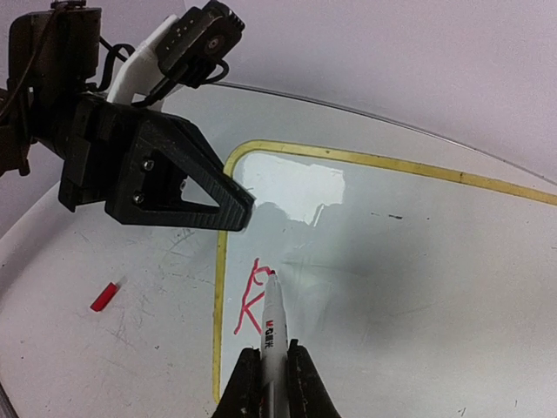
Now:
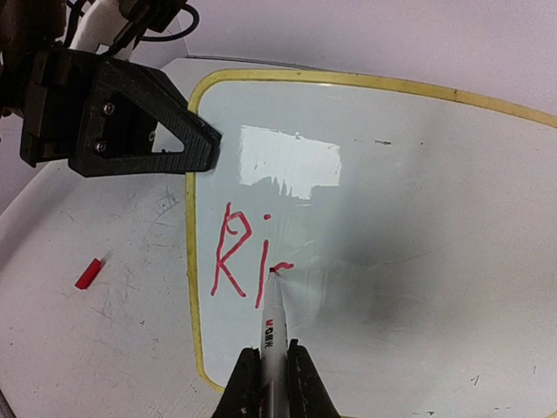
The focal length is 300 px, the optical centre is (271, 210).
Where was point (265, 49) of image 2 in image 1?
[278, 79]
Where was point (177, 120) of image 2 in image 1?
[215, 184]
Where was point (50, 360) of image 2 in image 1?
[62, 376]
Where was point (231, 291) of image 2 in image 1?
[252, 331]
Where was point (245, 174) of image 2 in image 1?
[274, 236]
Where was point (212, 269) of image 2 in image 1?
[237, 312]
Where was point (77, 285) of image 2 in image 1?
[92, 307]
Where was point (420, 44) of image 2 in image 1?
[429, 85]
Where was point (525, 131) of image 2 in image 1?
[518, 208]
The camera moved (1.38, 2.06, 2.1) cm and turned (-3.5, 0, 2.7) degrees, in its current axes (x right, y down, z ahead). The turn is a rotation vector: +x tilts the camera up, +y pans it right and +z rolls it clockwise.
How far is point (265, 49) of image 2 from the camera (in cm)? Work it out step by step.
Match in image 1: (278, 79)
Lens distortion: too large to triangulate
Estimated depth ≈ 60.4 cm
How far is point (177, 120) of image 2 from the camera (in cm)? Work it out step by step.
Match in image 1: (215, 184)
Lens distortion: too large to triangulate
Estimated depth ≈ 13.2 cm
